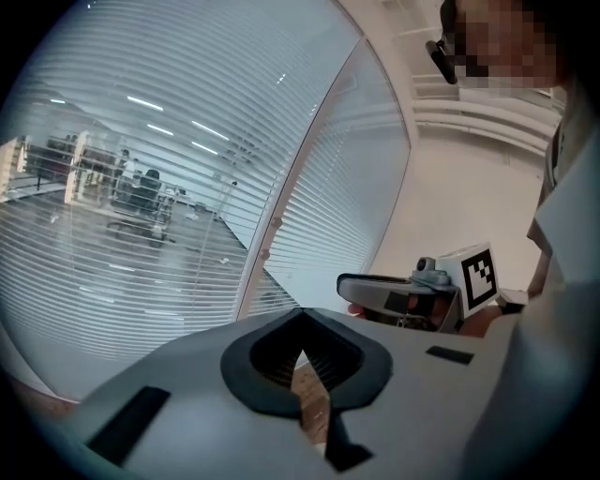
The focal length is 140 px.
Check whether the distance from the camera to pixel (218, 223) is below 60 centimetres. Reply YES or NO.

YES

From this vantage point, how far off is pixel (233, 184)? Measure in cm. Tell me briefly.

31.1 centimetres.

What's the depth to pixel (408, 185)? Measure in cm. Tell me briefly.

It's 120.9 centimetres away.

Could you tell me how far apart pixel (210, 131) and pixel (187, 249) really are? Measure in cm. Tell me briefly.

About 27.3 centimetres apart.

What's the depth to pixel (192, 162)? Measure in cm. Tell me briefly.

Its depth is about 23.5 centimetres.

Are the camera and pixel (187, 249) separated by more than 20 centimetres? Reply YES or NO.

YES

